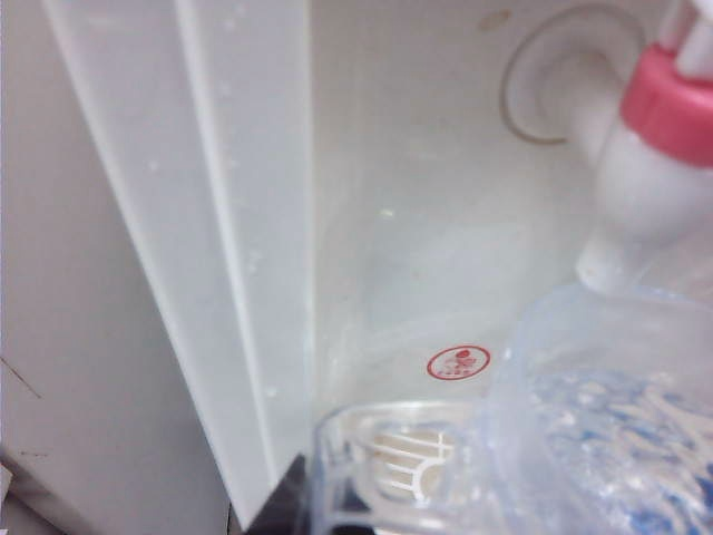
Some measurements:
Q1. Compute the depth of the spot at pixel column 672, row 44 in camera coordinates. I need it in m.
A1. Somewhere near 0.074 meters.

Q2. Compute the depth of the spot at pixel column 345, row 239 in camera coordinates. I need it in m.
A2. Somewhere near 0.149 meters.

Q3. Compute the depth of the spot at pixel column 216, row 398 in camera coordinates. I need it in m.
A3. Somewhere near 0.136 meters.

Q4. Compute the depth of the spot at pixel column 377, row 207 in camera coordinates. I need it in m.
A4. Somewhere near 0.142 meters.

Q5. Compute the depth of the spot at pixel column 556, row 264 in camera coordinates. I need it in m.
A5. Somewhere near 0.169 meters.

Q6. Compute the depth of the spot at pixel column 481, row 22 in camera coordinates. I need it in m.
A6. Somewhere near 0.110 meters.

